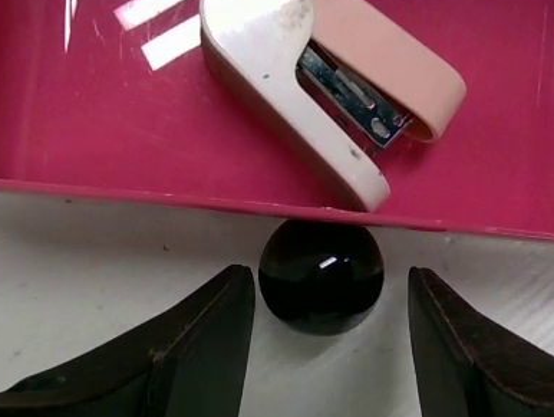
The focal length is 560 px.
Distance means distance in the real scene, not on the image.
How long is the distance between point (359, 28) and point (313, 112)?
2.3cm

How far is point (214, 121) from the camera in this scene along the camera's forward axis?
15.7 cm

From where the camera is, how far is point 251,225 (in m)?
0.16

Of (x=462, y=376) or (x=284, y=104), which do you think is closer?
(x=462, y=376)

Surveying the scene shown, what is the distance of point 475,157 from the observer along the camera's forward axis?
0.16 meters

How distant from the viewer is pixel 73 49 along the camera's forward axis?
0.15 m

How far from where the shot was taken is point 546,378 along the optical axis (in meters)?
0.07

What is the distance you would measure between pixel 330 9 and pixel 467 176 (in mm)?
65

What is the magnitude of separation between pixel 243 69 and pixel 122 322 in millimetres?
75

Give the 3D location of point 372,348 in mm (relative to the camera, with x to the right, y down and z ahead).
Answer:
(28, 41, 161)

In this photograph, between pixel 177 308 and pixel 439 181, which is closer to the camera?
pixel 177 308

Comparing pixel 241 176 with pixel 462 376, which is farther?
pixel 241 176

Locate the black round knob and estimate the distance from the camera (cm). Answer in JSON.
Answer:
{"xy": [323, 275], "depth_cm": 12.8}

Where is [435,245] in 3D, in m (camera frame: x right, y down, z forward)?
(0.048, 0.011, 0.164)

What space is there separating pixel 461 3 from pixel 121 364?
5.44 inches

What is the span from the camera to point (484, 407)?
0.06m

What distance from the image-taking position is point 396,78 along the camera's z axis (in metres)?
0.13

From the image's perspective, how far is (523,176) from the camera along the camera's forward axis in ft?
0.53
